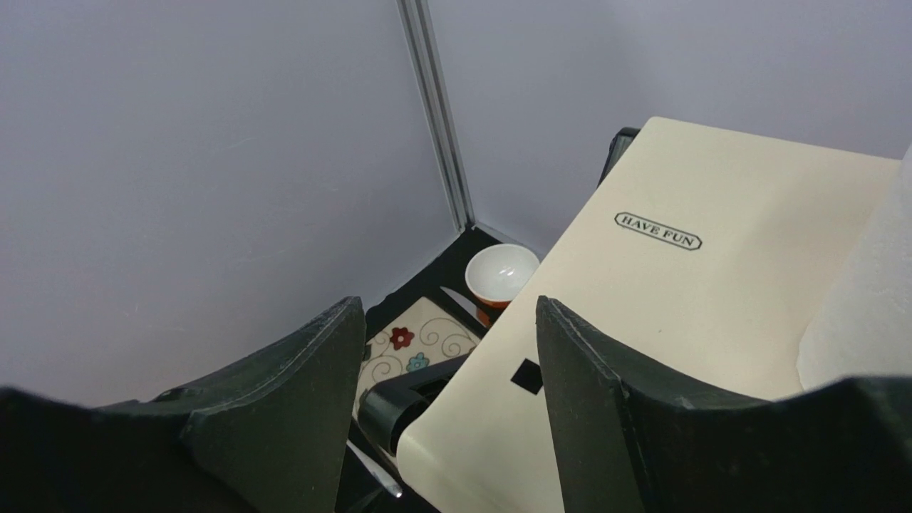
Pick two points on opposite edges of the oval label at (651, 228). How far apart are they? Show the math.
Physical size ≈ 4.2 cm
Edges: (615, 216), (701, 245)
Apparent size = √((701 - 615)² + (245 - 216)²) = 91 px
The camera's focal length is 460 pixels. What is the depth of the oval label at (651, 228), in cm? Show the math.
Depth = focal length · physical size / apparent size = 460 · 4.2 / 91 = 21.2 cm
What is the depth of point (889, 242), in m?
0.118
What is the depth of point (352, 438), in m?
0.634
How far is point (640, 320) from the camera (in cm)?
19.2
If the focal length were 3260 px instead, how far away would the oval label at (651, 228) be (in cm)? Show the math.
Depth = focal length · physical size / apparent size = 3260 · 4.2 / 91 = 150.5 cm
